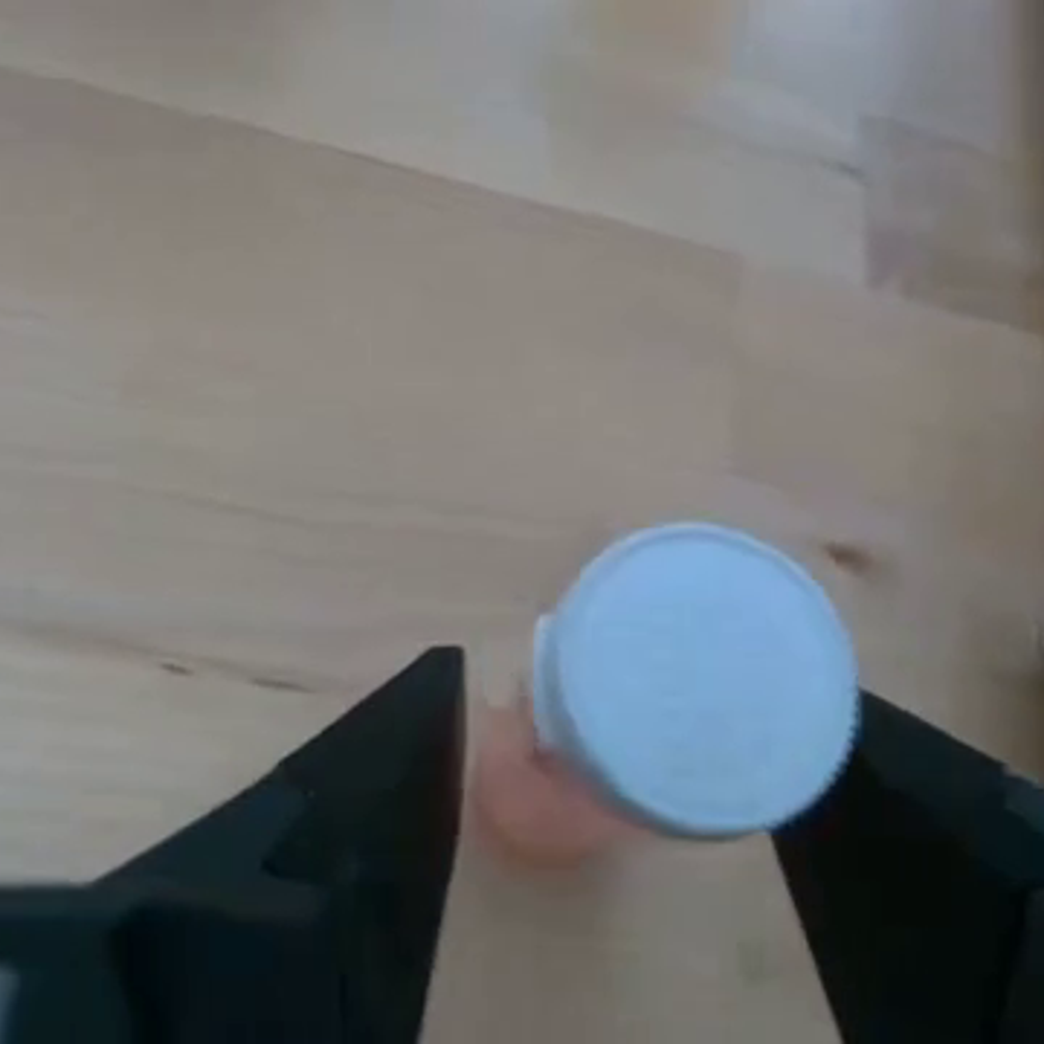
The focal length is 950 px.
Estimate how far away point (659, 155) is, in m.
0.180
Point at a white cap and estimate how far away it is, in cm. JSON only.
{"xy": [691, 685], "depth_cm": 7.3}
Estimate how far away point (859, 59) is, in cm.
20.3
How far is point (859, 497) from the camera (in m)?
0.161
